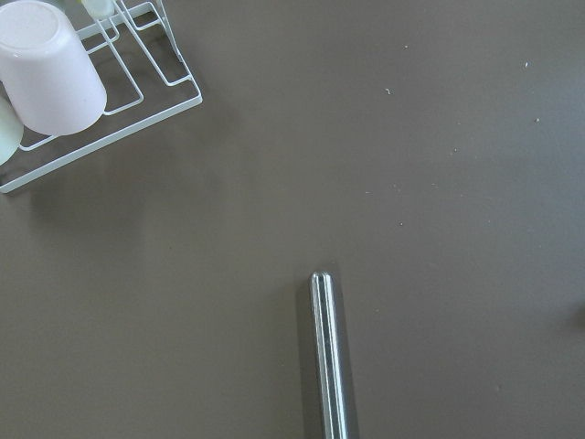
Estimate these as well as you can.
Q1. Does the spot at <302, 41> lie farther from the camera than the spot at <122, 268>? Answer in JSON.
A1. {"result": true}

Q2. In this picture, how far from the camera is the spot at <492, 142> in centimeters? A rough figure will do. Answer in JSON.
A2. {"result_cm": 48}

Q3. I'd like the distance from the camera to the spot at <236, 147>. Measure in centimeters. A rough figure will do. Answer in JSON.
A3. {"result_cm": 46}

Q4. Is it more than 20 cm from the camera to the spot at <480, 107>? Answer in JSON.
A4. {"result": true}

